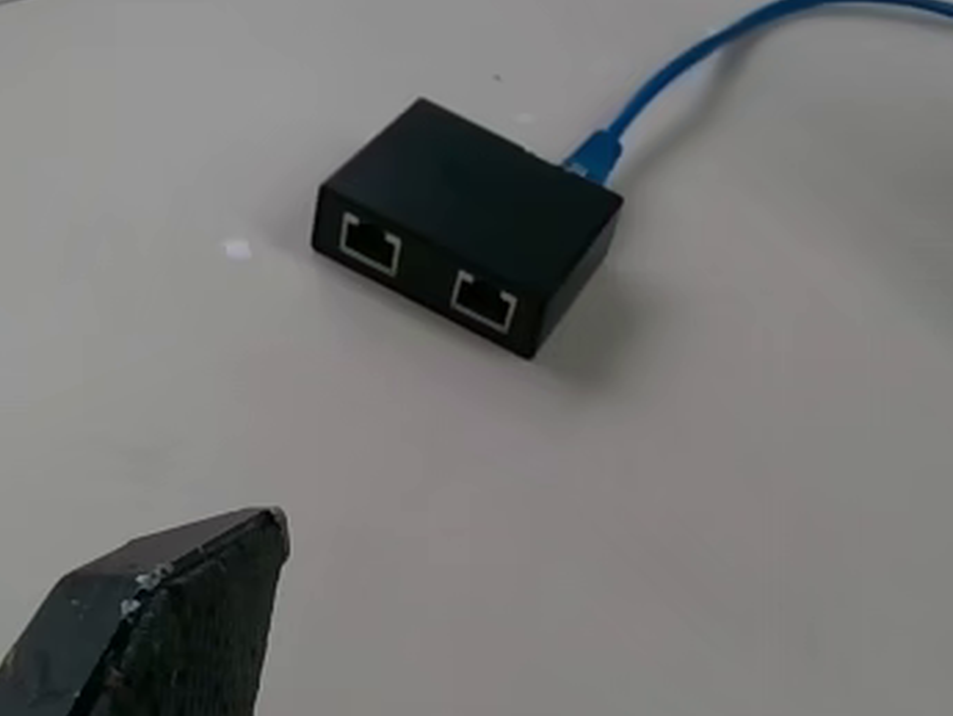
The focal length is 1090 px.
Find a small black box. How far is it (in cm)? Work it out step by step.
Pixel: (443, 211)
Endpoints: (348, 161), (584, 282)
Size in the image = sqrt((584 - 348)^2 + (282 - 161)^2) = 265 px
Actual size: about 5.6 cm
Depth = focal length * actual size / size in the image = 1090 * 5.6 / 265 = 23.0 cm
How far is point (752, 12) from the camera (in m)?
0.334
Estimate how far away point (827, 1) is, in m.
0.351
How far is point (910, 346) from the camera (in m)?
0.259
